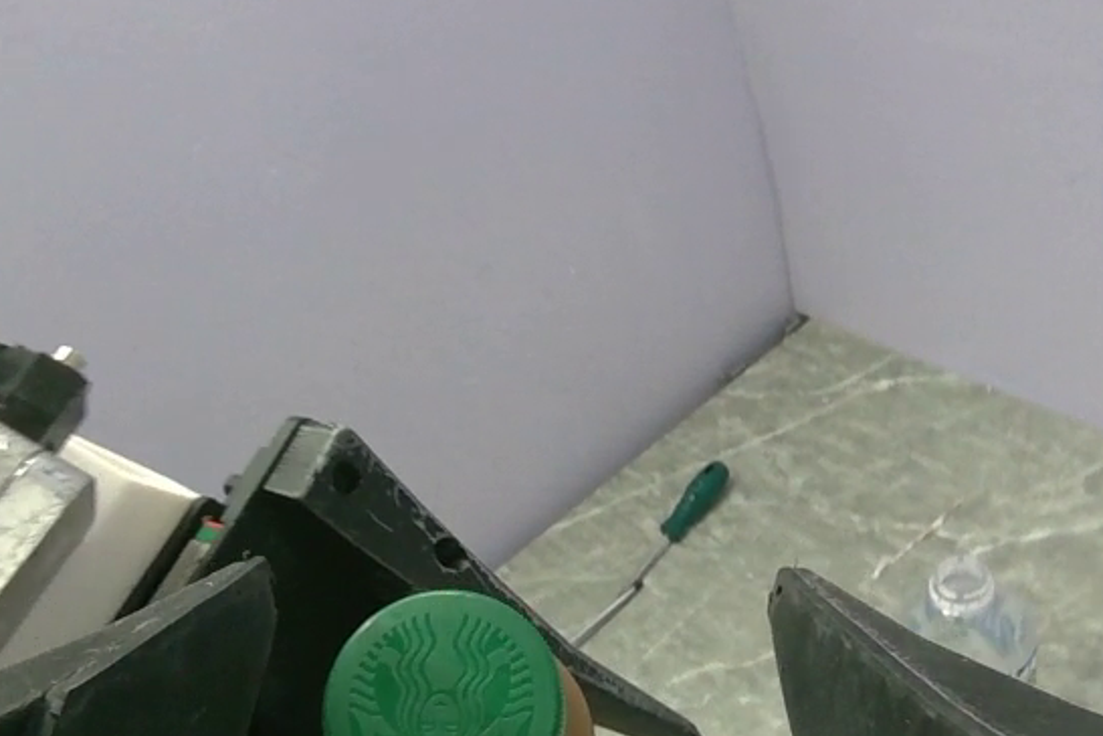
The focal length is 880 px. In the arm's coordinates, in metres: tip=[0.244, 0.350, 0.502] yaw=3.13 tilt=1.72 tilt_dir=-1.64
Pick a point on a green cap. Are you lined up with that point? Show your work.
Green cap: at (443, 698)
Spot straight below the gripper: (574, 672)
Gap right in the image: about -0.014 m
Gap up in the image: about -0.018 m
Image right, in the arm's axes = (cos(yaw), sin(yaw)) = (cos(3.13), sin(3.13)) = (-1.000, 0.012)
Image up, in the arm's axes = (-sin(yaw), cos(yaw)) = (-0.012, -1.000)
Move = gap right * image right + gap up * image up = -0.014 * (-1.000, 0.012) + (-0.018) * (-0.012, -1.000) = (0.014, 0.018) m
New position = tip + move = (0.244, 0.350) + (0.014, 0.018) = (0.258, 0.368) m
Distance to move = sqrt(0.014^2 + 0.018^2) = 0.023 m
Lined up (within 0.02 m)? 0.023 >= 0.02, so no
